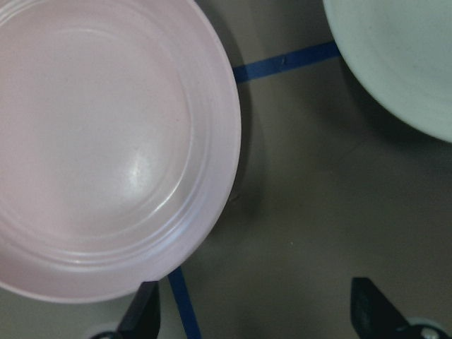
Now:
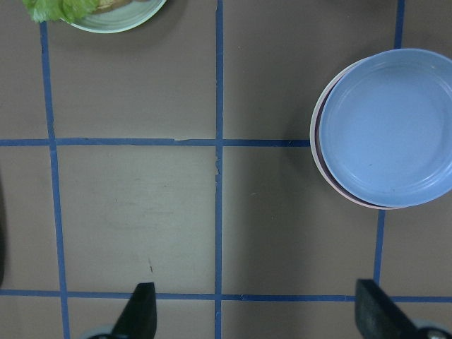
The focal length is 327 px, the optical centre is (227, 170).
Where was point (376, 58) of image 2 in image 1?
out of view
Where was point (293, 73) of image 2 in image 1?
out of view
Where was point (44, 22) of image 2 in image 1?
out of view
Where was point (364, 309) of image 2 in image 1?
on the gripper
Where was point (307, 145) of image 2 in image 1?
[326, 53]
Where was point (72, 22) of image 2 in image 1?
out of view
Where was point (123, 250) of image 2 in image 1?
out of view
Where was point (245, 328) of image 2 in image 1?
out of view
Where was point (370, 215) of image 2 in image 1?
out of view
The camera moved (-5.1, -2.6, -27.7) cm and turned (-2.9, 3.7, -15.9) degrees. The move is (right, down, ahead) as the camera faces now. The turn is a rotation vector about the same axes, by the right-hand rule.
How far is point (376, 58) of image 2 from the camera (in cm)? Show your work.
In image 1: out of view, so can't triangulate
Estimated depth ≈ 42.0 cm
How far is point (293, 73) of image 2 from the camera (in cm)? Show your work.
In image 1: out of view, so can't triangulate
Estimated depth ≈ 45.5 cm
